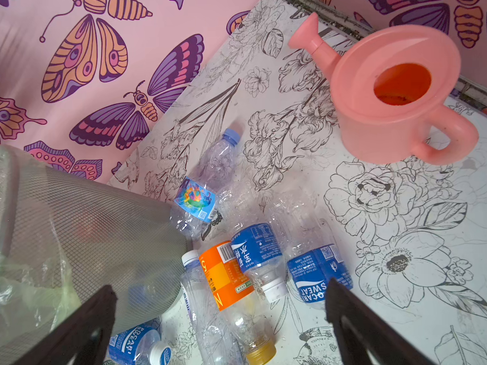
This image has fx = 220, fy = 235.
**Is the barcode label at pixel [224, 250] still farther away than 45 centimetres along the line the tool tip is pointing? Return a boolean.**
false

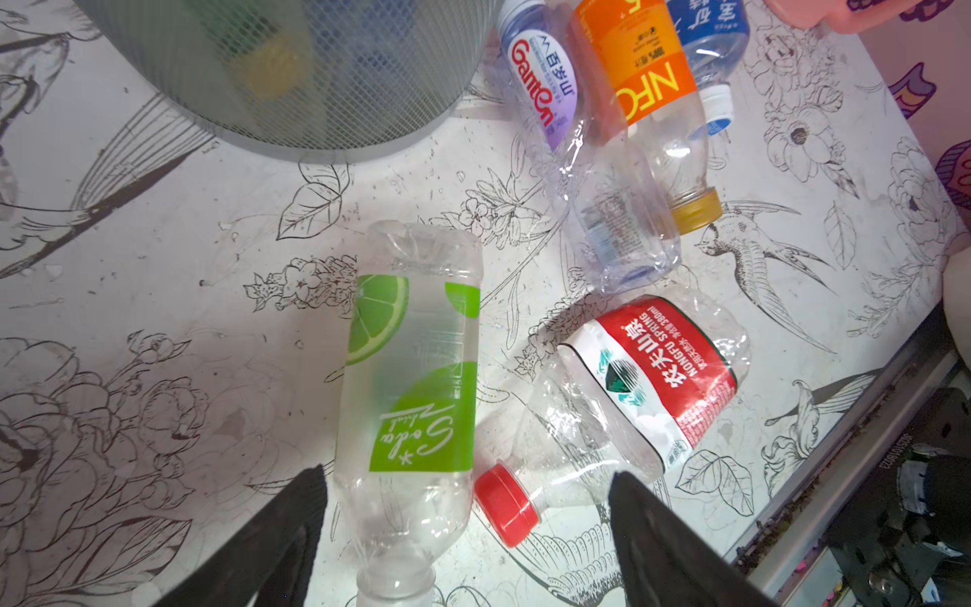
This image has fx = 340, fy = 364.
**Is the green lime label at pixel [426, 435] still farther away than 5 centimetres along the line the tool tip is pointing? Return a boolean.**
false

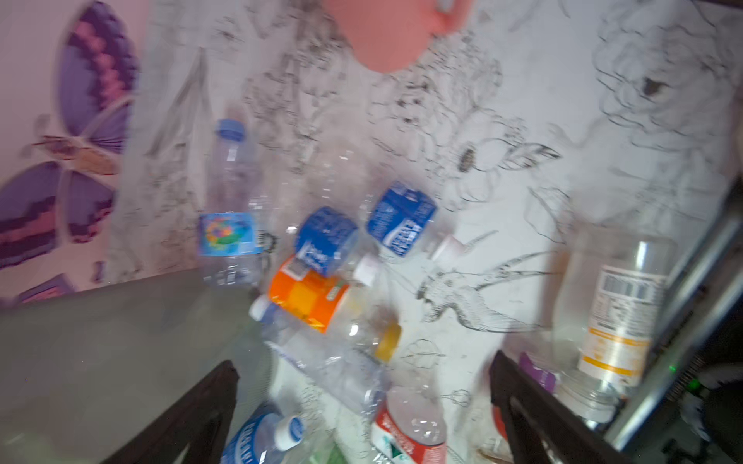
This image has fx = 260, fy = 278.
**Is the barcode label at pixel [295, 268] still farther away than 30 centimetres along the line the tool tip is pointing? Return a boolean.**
false

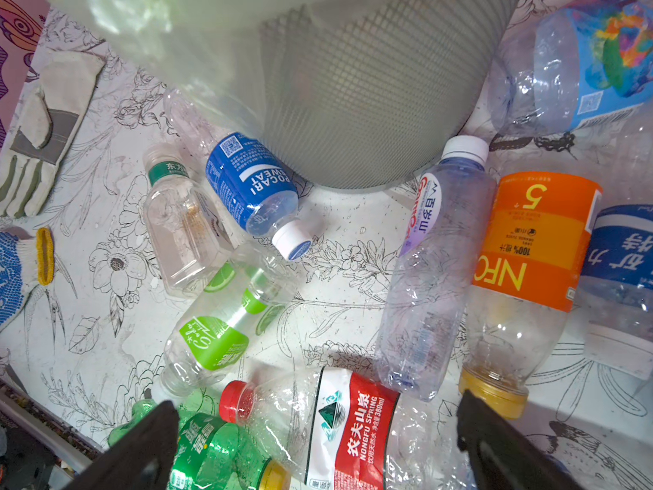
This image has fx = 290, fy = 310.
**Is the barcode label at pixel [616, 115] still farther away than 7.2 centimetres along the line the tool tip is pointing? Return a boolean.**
true

